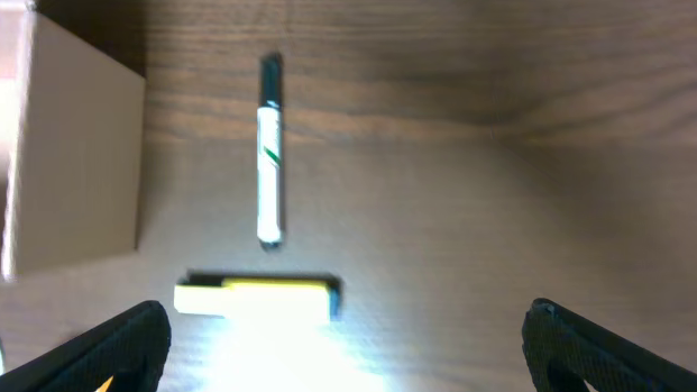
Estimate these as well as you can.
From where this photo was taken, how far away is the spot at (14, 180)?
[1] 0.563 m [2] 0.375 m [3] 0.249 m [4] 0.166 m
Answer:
4
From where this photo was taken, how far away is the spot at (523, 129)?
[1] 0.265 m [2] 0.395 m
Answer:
1
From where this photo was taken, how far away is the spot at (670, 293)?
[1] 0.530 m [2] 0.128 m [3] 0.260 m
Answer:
3
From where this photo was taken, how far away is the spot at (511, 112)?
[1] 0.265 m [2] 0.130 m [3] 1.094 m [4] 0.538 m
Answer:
1
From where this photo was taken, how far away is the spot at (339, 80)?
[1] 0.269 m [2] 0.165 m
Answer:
1
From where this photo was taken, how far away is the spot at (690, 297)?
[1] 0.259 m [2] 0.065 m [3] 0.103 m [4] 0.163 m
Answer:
1
